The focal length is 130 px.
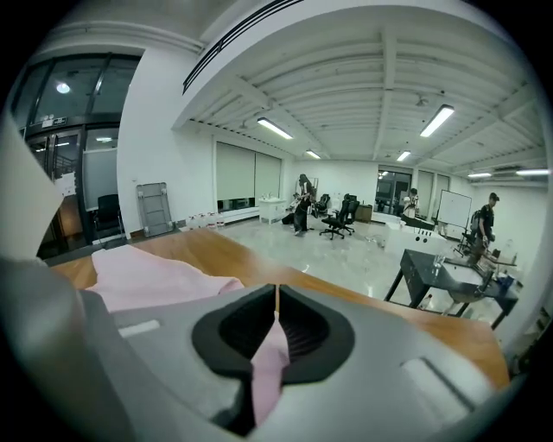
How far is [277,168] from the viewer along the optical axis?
5915 millimetres

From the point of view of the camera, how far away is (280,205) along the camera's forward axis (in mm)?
4587

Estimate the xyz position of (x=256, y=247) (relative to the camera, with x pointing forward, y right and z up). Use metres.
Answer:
(2.735, -0.454, -0.555)

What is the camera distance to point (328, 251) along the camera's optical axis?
261.6 cm

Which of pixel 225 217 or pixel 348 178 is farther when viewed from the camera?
pixel 348 178

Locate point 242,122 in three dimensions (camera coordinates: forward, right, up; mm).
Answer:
(2808, -899, 2553)

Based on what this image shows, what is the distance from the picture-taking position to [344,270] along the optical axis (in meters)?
1.978

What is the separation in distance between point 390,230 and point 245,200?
4.502 meters

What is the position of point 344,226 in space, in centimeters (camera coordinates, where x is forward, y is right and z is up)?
(323.1, 177.2, -13.7)

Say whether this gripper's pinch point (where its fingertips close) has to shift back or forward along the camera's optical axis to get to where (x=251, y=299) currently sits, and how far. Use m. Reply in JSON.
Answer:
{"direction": "back", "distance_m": 0.025}

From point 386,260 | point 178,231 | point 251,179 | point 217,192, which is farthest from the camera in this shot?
point 251,179

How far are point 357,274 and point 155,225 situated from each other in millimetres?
4051

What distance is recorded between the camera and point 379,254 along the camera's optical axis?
7.949 ft

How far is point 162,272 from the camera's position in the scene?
21.9 centimetres

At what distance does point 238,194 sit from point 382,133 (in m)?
4.540

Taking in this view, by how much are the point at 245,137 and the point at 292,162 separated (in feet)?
10.579

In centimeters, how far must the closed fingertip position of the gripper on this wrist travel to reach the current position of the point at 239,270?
21.3

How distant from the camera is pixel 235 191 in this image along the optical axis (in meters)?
4.272

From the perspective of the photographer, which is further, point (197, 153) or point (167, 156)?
point (197, 153)

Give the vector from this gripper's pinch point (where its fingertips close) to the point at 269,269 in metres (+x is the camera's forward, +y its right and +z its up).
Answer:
(0.197, -0.013, -0.064)

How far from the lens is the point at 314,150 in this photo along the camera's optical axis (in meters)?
4.870

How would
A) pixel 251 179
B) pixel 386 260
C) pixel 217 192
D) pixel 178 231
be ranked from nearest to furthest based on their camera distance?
1. pixel 386 260
2. pixel 178 231
3. pixel 217 192
4. pixel 251 179

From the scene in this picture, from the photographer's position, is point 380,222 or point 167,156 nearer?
point 167,156

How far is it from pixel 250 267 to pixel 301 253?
7.733 ft

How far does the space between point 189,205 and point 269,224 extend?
241.5 cm

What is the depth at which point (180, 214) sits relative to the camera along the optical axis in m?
2.772

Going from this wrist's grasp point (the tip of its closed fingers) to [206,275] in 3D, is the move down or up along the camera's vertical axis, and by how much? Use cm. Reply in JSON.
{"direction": "down", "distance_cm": 5.5}
